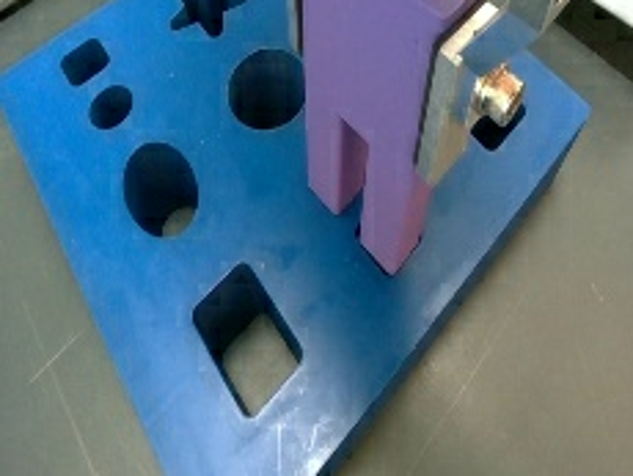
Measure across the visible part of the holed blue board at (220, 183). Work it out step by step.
Real size: about 23.8 cm
Edge pixels: (42, 50), (427, 339)
Size in the image = sqrt((427 - 42)^2 + (339 - 50)^2) = 481 px
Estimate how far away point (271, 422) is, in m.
0.163
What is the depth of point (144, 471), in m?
0.201
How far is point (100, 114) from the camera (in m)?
0.232
